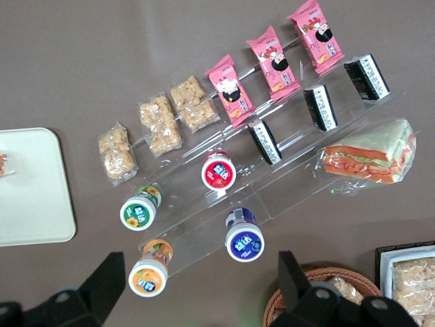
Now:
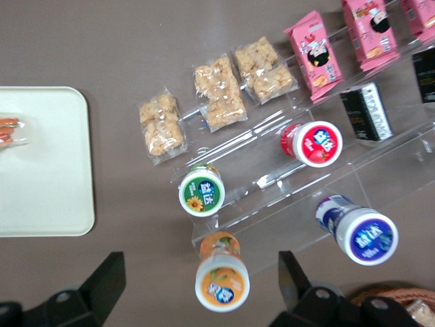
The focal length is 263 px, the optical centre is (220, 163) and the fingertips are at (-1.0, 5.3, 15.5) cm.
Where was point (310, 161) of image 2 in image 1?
[213, 187]
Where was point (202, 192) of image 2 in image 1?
[137, 214]
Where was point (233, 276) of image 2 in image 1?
[153, 274]
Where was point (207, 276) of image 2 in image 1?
[135, 275]
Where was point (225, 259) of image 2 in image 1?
[148, 262]
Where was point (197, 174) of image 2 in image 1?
[130, 202]
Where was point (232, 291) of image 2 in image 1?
[154, 283]
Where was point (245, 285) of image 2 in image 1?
[162, 279]
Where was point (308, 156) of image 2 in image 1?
[211, 183]
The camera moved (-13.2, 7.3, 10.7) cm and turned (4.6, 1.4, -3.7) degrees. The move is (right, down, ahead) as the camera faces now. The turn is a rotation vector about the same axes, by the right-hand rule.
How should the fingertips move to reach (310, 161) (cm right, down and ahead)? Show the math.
Match in image 1: (213, 187)
Lens distortion: small
With the camera's turn undone = (213, 187) rotated by (-4.6, -1.4, 3.7) degrees = (204, 208)
Disparity in x = 204 − 310 = -106 px
Pixels from centre = 204 − 220 = -16 px
Depth = (focal length × move right − pixels from centre × move ahead) ÷ disparity = (263 × (-13.2) − (-16) × 10.7) ÷ (-106) = (-3471.6 − (-171.2)) ÷ (-106) = -3300.4 ÷ (-106) = 31.1 cm
Right of the camera = (x − centre x) × depth ÷ focal length = (310 − 220) × 31.1 ÷ 263 = 10.6 cm
Down from the camera = (y − centre y) × depth ÷ focal length = (161 − 163) × 31.1 ÷ 263 = -0.2 cm
From the fingertips = (right, down, depth) − fingertips = (10.6, -0.2, 31.1) − (-1.0, 5.3, 15.5) = (11.6, -5.5, 15.6) cm
Between the fingers? no
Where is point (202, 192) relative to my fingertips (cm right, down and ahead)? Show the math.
Match in image 1: (137, 214)
Lens distortion: small
With the camera's turn undone = (137, 214) rotated by (-4.6, -1.4, 3.7) degrees = (124, 231)
Disparity in x = 124 − 202 = -78 px
Pixels from centre = 124 − 220 = -96 px
Depth = (focal length × move right − pixels from centre × move ahead) ÷ disparity = (263 × (-13.2) − (-96) × 10.7) ÷ (-78) = (-3471.6 − (-1027.2)) ÷ (-78) = -2444.4 ÷ (-78) = 31.3 cm
Right of the camera = (x − centre x) × depth ÷ focal length = (202 − 220) × 31.3 ÷ 263 = -2.1 cm
Down from the camera = (y − centre y) × depth ÷ focal length = (192 − 163) × 31.3 ÷ 263 = 3.5 cm
From the fingertips = (right, down, depth) − fingertips = (-2.1, 3.5, 31.3) − (-1.0, 5.3, 15.5) = (-1.1, -1.8, 15.8) cm
Between the fingers? no
